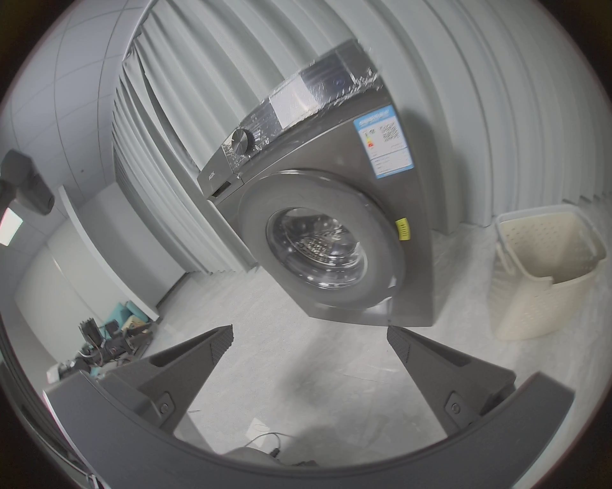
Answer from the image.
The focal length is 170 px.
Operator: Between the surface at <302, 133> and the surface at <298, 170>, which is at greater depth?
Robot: the surface at <298, 170>
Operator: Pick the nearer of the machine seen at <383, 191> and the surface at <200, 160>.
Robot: the machine seen at <383, 191>
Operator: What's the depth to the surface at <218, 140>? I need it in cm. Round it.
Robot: about 95 cm
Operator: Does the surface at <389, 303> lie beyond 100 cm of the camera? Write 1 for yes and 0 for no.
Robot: 0
